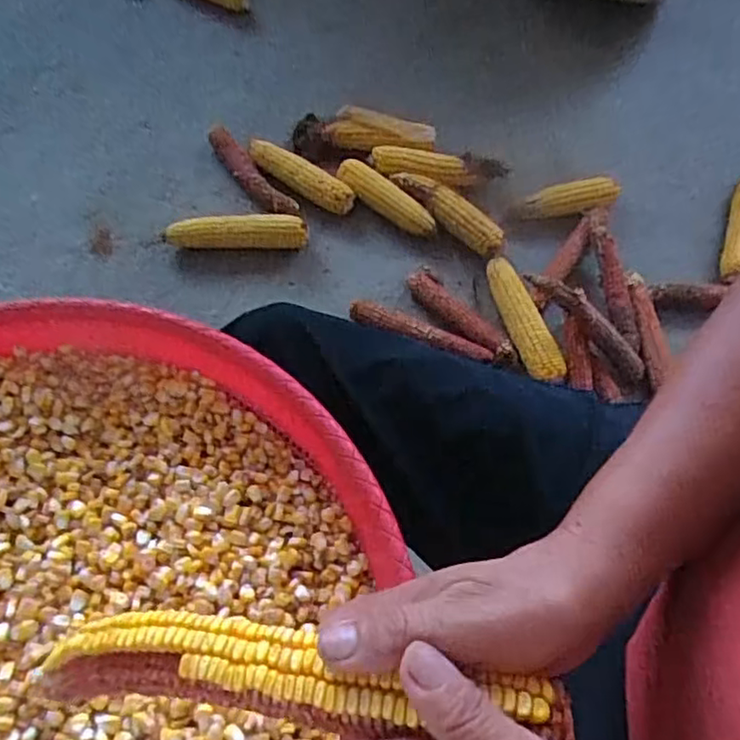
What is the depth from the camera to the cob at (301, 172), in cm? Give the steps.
Edge pixels: (248, 144), (352, 208)
True span across the line of sight ≈ 19.0 cm
Apparent span = √((352 - 248)² + (208 - 144)²) = 122 px
Focal length ≈ 640 px
Distance from the camera = focal length · true span / apparent span = 640 · 19.0 / 122 = 99.7 cm
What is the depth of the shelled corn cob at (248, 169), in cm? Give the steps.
Edge pixels: (211, 128), (295, 215)
True span across the line of sight ≈ 18.8 cm
Apparent span = √((295 - 211)² + (215 - 128)²) = 121 px
Distance from the camera = focal length · true span / apparent span = 640 · 18.8 / 121 = 99.4 cm
